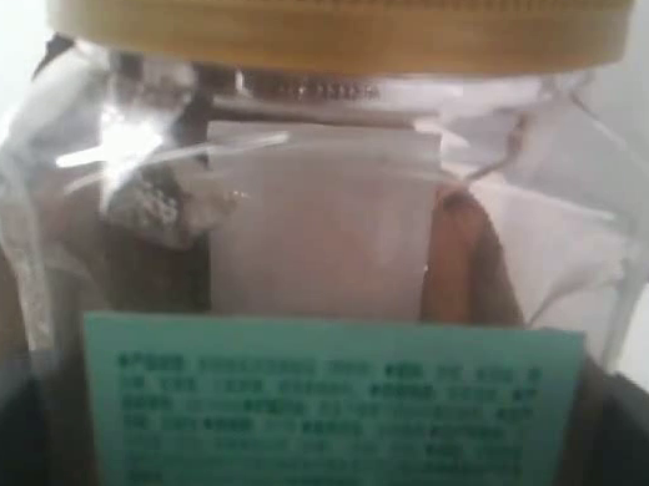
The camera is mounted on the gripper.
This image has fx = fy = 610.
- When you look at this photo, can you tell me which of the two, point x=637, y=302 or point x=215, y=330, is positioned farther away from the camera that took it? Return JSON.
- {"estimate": "point x=637, y=302"}
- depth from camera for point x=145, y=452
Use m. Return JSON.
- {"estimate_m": 0.066}
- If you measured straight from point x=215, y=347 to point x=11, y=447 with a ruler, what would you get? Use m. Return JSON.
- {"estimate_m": 0.025}
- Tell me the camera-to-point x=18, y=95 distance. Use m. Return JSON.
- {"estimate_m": 0.446}
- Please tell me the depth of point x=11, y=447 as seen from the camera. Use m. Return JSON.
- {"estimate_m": 0.068}
